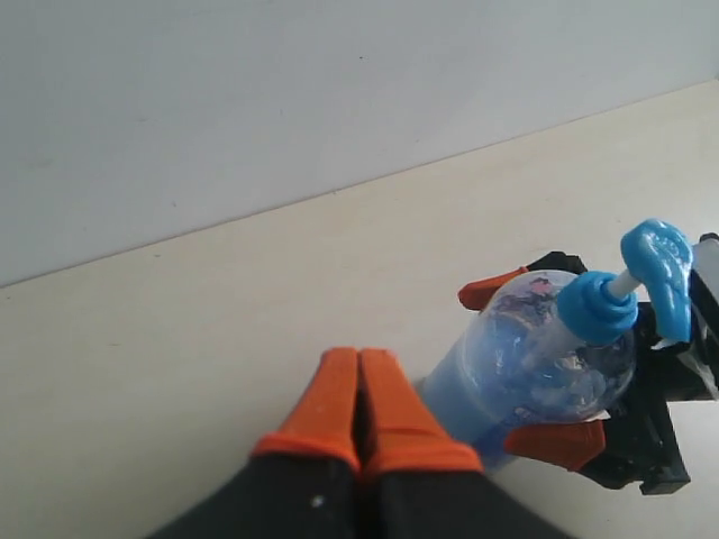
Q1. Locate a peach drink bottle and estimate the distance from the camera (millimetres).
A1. I can't find the peach drink bottle in this picture.

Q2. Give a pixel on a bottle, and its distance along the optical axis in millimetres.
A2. [540, 376], 302 millimeters

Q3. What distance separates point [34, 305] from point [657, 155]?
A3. roughly 699 millimeters

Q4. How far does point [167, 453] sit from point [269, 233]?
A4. About 209 millimeters, straight-line.

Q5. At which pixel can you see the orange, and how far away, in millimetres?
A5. I can't see the orange here.

